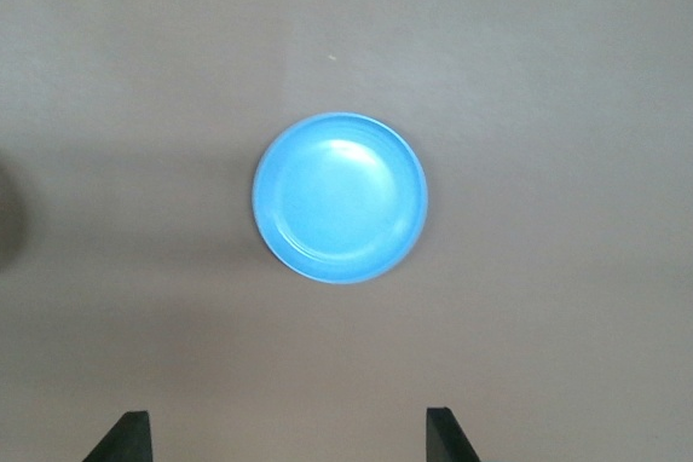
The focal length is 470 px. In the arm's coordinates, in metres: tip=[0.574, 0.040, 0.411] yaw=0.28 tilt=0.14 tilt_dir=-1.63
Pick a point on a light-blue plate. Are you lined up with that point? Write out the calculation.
Light-blue plate: at (340, 196)
Spot straight below the gripper: (323, 211)
Error right in the image ≈ 0.020 m
Error up in the image ≈ 0.018 m
Image right, in the arm's axes = (cos(yaw), sin(yaw)) = (cos(0.28), sin(0.28)) = (0.961, 0.276)
Image up, in the arm's axes = (-sin(yaw), cos(yaw)) = (-0.276, 0.961)
Move = error right · image right + error up · image up = 0.020 · (0.961, 0.276) + 0.018 · (-0.276, 0.961) = (0.014, 0.023) m
Goal = tip + move = (0.574, 0.040) + (0.014, 0.023) = (0.588, 0.063) m
Length of the move = √(0.014² + 0.023²) = 0.027 m
Lined up (within 0.02 m)? 0.027 ≥ 0.02, so no
